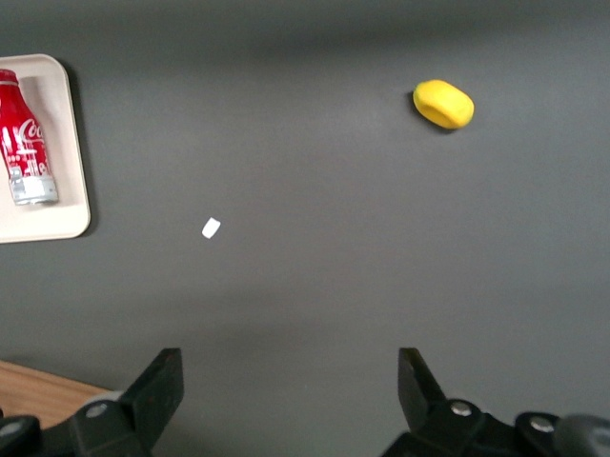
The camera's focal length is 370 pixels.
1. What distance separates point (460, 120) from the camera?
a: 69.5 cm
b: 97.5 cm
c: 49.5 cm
c
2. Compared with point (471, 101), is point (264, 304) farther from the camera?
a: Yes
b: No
a
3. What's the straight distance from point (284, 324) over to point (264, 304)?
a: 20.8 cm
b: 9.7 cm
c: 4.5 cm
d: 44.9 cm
c
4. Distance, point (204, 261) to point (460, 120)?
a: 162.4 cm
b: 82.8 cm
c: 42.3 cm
c
